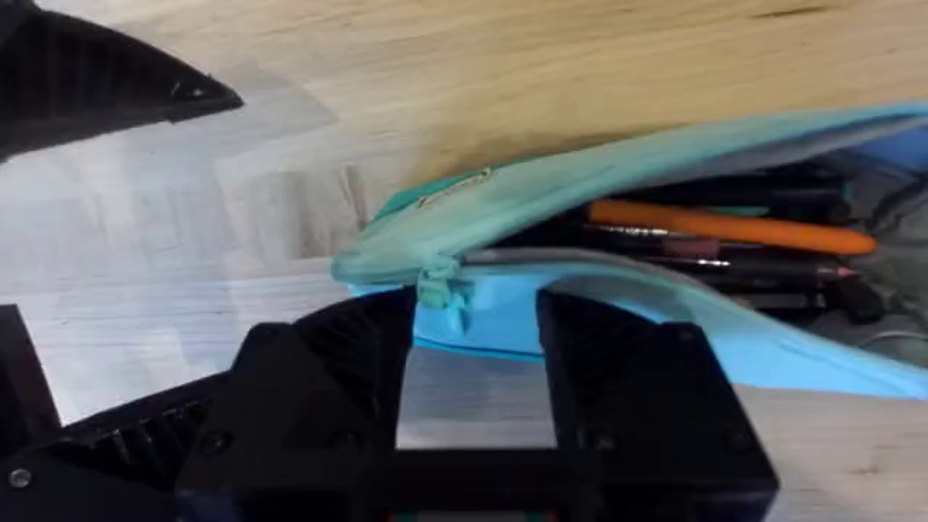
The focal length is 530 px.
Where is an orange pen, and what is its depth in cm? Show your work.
Location: (732, 228)
Opposite edges: (588, 209), (877, 245)
Size in the image = √((877 - 588)² + (245 - 209)²) = 291 px
Actual size ≈ 11.3 cm
Depth = focal length · actual size / size in the image = 530 · 11.3 / 291 = 20.6 cm
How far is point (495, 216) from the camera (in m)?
0.197
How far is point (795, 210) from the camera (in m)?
0.213
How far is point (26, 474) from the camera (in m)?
0.152
